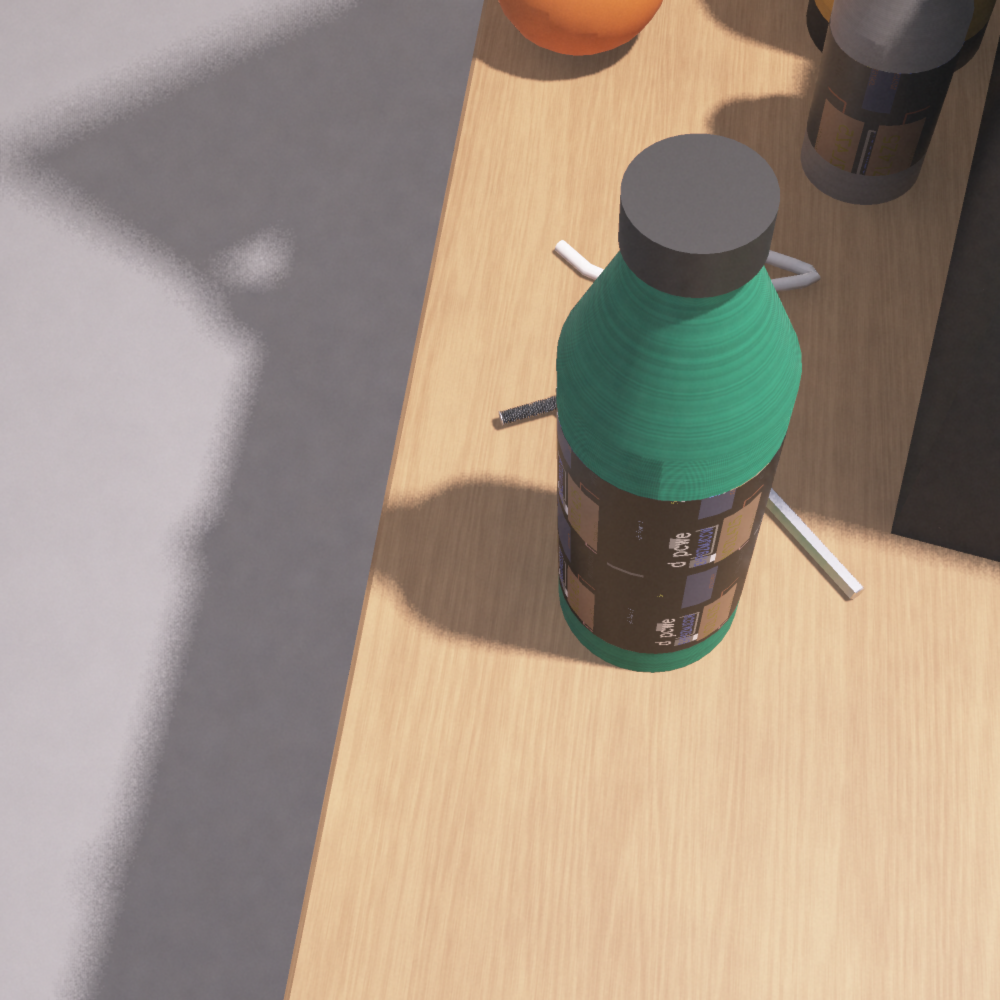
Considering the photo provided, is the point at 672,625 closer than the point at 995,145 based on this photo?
Yes

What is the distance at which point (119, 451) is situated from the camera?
1.346m

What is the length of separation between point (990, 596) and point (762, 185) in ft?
0.651

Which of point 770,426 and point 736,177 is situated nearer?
point 736,177

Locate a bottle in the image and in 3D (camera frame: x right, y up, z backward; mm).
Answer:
[672,407], at (36, 19, -271)

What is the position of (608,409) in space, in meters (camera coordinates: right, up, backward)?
(0.023, 0.019, -0.279)

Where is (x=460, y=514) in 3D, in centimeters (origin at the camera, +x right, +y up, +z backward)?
(-1.3, -0.5, -41.5)

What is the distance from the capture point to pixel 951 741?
1.222 feet

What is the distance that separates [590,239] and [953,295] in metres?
0.127

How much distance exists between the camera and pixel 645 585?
335 millimetres

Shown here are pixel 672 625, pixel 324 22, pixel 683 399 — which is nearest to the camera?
pixel 683 399

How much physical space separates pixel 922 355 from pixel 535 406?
5.19 inches

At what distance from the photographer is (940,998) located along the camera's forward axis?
0.339 m

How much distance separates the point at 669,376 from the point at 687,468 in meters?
0.025

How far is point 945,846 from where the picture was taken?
0.358m

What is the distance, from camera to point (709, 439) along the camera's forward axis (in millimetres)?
276

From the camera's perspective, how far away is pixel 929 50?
409 millimetres

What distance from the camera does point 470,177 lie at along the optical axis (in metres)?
0.484
